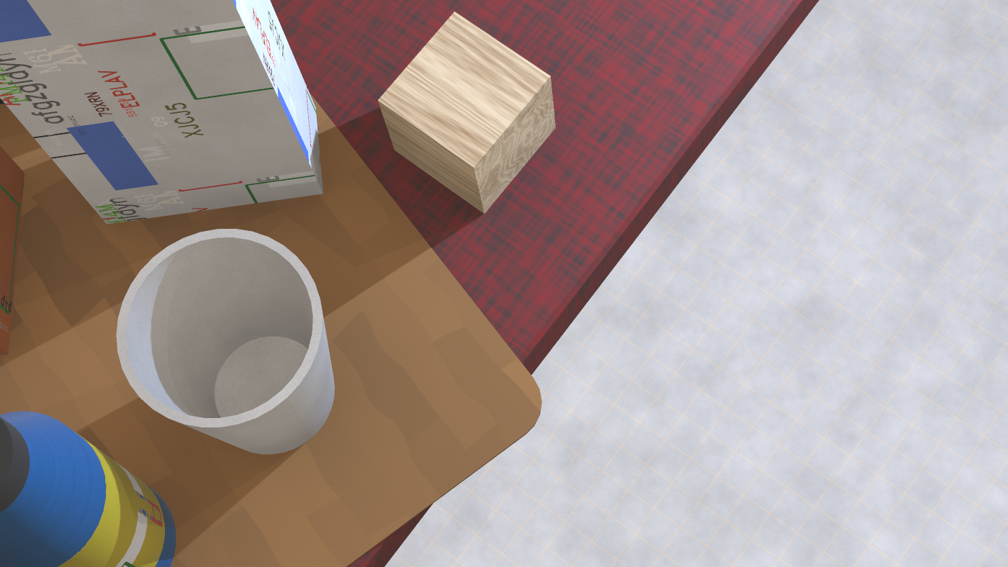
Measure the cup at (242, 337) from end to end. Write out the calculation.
Physical size ≈ 7.4 cm
Opposite edges: (128, 290), (332, 375)
Size in the image = √((332 − 128)² + (375 − 290)²) = 221 px
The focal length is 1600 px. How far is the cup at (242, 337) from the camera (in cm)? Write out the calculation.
Distance = focal length × physical size / size in the image = 1600 × 7.4 / 221 = 53.6 cm
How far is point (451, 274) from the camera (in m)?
0.58
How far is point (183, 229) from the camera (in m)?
0.60
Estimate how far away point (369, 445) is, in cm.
56.5
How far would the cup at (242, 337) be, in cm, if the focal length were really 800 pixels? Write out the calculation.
Distance = focal length × physical size / size in the image = 800 × 7.4 / 221 = 26.8 cm
